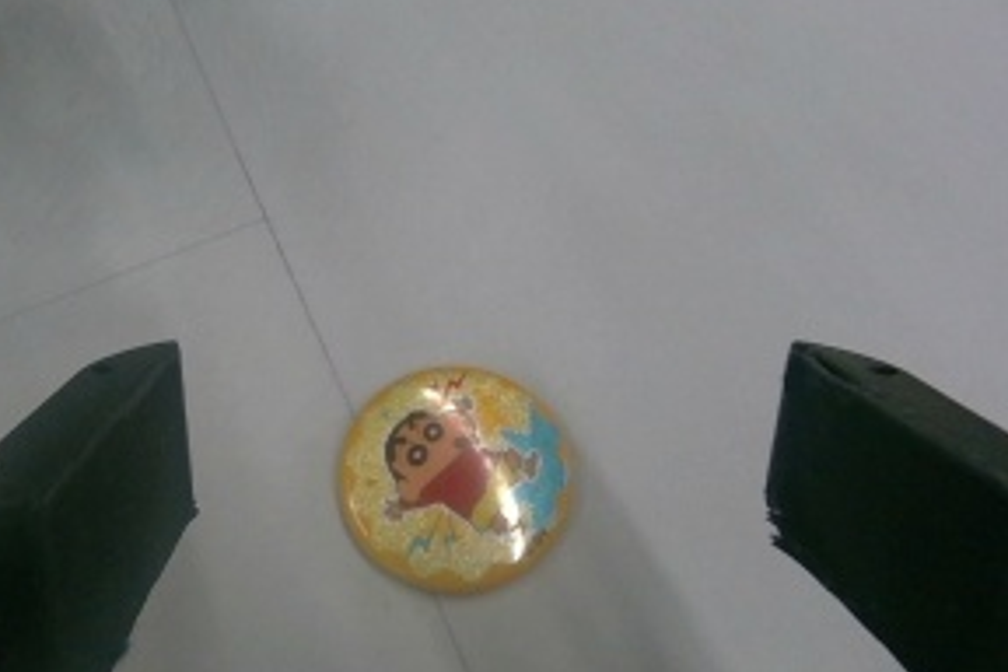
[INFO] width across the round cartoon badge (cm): 4.2
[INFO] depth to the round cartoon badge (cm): 14.2
